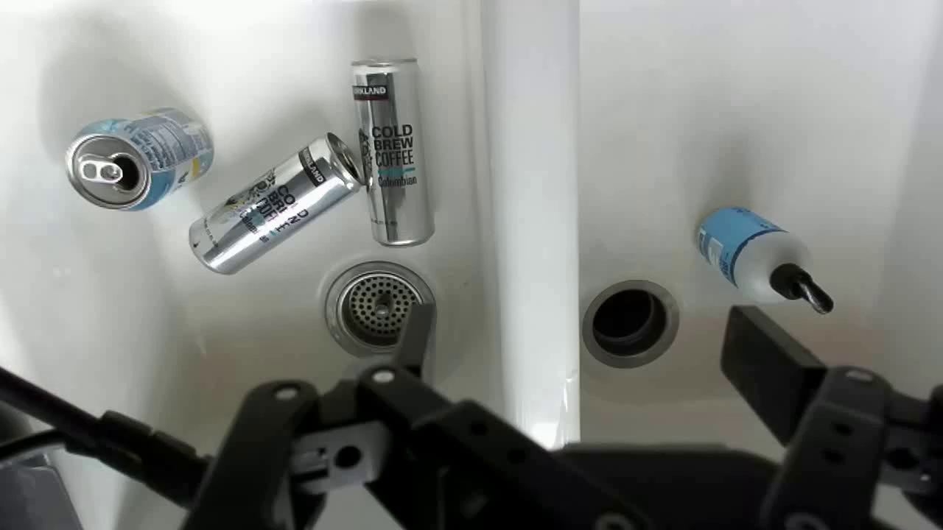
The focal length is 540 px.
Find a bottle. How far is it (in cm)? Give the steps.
Location: (755, 254)
Endpoints: (742, 291), (793, 236)
Size in pixels = √((793 − 742)² + (291 − 236)²) = 75 px
Actual size ≈ 6.4 cm
Depth = focal length × actual size / size in pixels = 540 × 6.4 / 75 = 46.1 cm
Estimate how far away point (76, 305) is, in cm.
54.6
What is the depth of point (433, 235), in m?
0.555
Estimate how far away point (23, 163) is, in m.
0.512
